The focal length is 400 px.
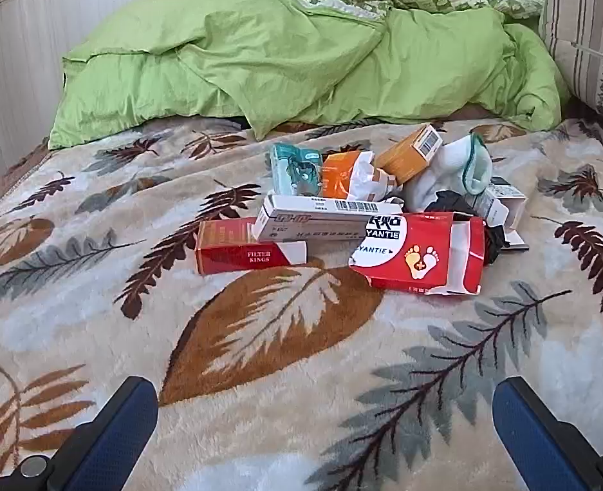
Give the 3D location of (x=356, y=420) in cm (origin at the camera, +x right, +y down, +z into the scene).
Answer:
(2.7, 8.8, 18.6)

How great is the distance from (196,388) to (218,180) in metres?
0.31

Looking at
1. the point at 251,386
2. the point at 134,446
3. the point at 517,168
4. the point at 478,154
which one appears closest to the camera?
the point at 134,446

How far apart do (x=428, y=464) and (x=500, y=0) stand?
0.99 metres

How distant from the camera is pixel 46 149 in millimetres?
704

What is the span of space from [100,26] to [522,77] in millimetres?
955

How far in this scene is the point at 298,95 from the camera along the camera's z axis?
0.65 m

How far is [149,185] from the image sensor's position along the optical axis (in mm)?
479

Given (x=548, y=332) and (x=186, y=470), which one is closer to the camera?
(x=186, y=470)

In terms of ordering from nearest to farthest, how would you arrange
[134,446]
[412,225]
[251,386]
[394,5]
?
[134,446]
[251,386]
[412,225]
[394,5]

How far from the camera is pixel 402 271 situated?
26.4 centimetres

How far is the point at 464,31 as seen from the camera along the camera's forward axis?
0.69 m

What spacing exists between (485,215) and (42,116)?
1.17m

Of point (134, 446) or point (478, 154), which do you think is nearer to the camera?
point (134, 446)

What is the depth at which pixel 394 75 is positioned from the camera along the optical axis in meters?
0.70

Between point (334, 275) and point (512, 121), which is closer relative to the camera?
point (334, 275)

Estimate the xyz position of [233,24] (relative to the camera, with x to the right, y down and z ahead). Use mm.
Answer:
(-128, -398, 631)

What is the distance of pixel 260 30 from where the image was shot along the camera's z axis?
63.3 centimetres

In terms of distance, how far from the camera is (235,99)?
61.9 centimetres

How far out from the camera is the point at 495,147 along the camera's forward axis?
0.56 m

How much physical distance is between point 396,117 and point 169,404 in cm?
64.6

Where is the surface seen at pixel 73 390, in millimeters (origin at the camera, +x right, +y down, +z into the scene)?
(-143, 87, 205)

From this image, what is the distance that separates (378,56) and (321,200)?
0.55 m
